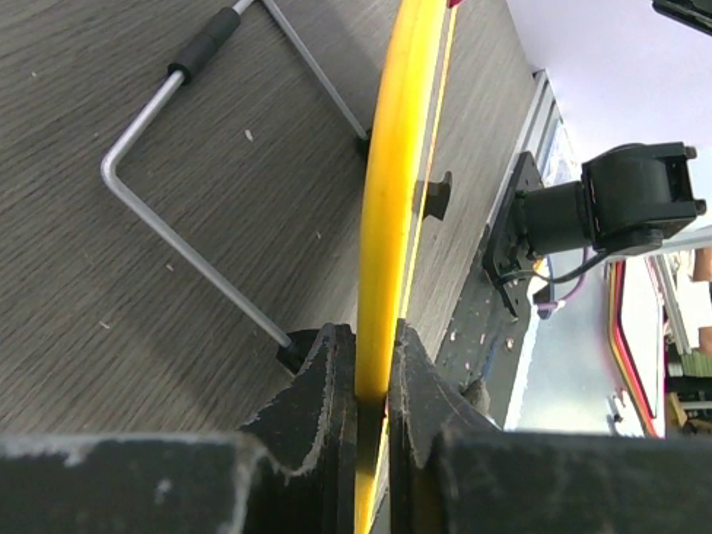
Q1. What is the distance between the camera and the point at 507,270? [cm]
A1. About 48.5 cm

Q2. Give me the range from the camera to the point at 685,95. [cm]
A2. About 68.7 cm

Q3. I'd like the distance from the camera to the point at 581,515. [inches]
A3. About 1.2 in

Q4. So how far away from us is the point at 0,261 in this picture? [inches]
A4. About 6.9 in

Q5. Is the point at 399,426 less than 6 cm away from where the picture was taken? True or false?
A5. False

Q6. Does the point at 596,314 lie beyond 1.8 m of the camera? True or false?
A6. False

